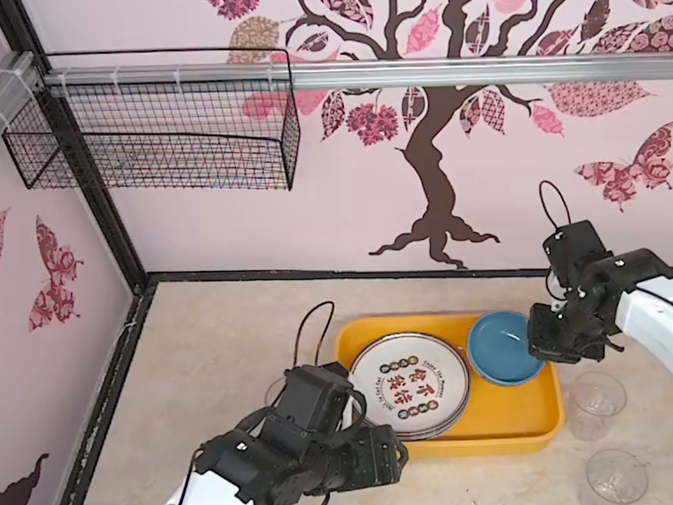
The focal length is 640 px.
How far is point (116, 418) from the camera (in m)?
1.055
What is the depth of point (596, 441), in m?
1.005
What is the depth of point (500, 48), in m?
0.942
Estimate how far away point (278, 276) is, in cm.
126.8
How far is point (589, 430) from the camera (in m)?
0.996
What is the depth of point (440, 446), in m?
0.978
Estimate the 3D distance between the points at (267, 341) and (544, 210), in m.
0.595
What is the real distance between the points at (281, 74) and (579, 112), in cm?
47.6
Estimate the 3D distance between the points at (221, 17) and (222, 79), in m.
0.082
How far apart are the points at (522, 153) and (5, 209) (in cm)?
79.1
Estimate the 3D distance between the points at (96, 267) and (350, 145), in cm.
51.0
